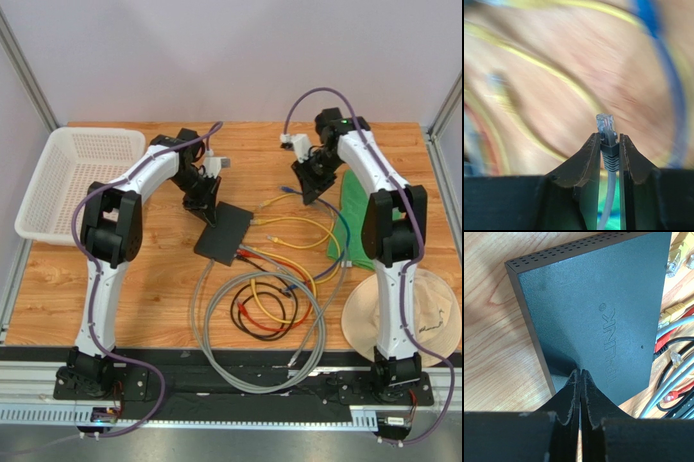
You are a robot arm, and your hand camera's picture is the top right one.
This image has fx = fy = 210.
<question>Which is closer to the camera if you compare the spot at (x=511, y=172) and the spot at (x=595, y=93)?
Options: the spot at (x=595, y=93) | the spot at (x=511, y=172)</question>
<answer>the spot at (x=595, y=93)</answer>
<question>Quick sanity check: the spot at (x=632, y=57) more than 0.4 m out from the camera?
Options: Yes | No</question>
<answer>No</answer>
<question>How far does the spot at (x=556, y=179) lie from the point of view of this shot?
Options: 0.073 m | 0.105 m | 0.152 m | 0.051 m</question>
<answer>0.073 m</answer>
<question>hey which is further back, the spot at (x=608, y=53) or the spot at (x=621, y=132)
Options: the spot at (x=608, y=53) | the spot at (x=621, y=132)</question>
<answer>the spot at (x=621, y=132)</answer>
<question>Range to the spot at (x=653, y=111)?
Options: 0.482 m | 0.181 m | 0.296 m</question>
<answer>0.181 m</answer>
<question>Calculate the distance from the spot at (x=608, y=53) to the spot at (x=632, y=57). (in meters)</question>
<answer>0.020 m</answer>
